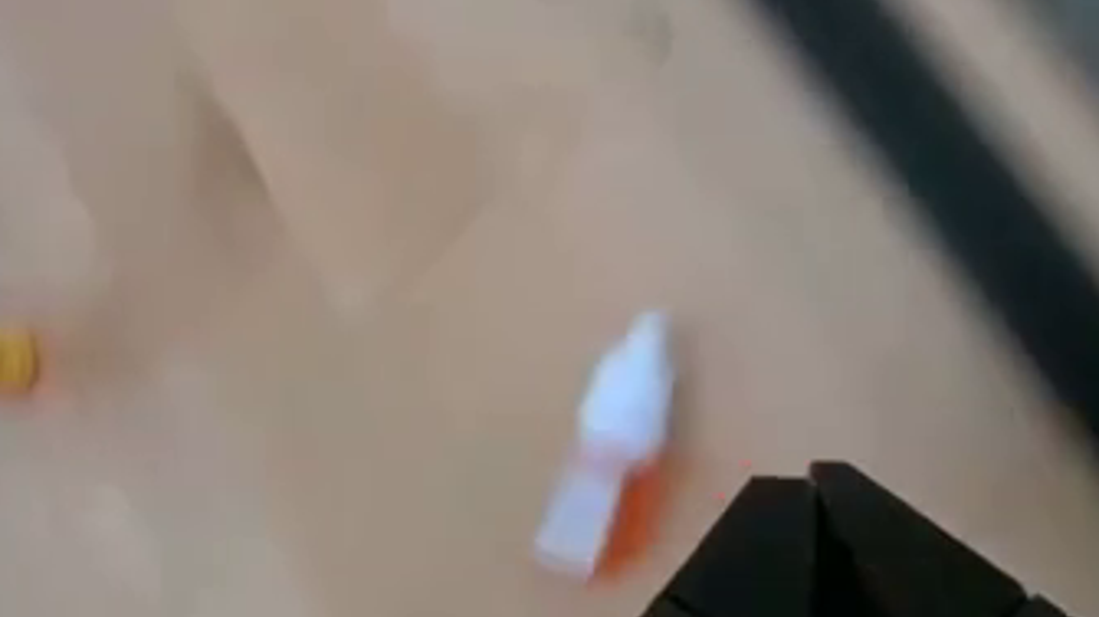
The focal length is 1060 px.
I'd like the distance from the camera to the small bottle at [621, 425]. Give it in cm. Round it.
20 centimetres
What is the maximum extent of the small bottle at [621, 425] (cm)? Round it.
5 centimetres
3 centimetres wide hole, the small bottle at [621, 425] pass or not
yes
